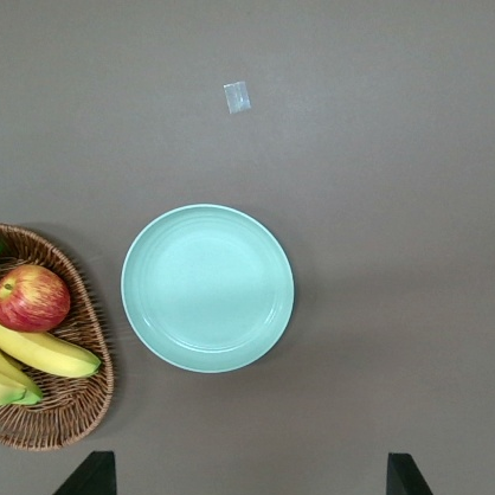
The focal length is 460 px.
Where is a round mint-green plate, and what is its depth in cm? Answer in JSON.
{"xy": [205, 281], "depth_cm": 54.6}
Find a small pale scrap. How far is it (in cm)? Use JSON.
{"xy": [237, 97], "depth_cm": 50.5}
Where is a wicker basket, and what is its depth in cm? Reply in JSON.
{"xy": [71, 409], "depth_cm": 57.1}
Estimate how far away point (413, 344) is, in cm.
56.6
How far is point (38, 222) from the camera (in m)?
0.53
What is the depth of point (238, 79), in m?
0.50
